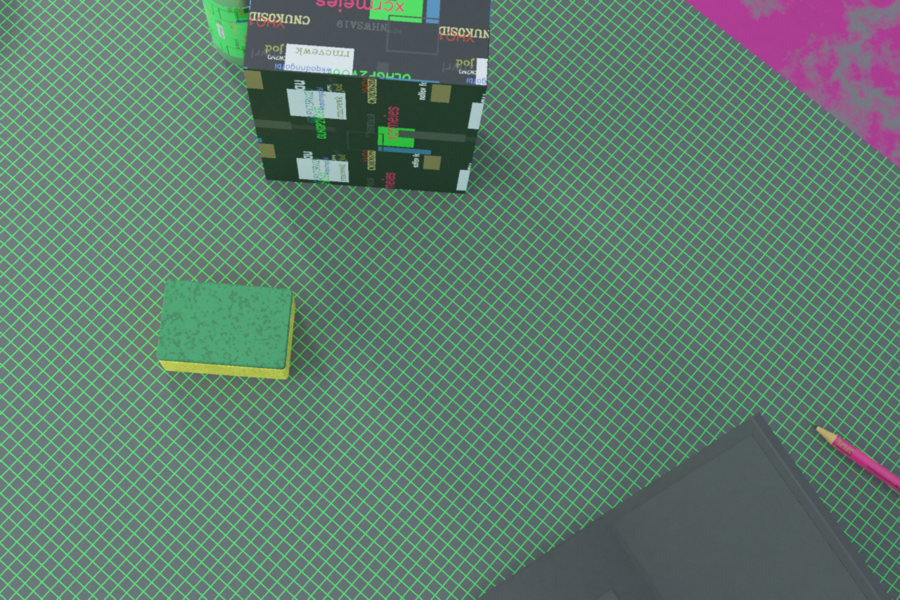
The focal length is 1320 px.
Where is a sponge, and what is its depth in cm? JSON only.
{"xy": [226, 329], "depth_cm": 96.6}
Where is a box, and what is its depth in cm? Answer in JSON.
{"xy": [368, 90], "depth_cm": 86.9}
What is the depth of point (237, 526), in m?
0.968
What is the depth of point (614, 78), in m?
1.083
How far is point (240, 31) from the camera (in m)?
1.008
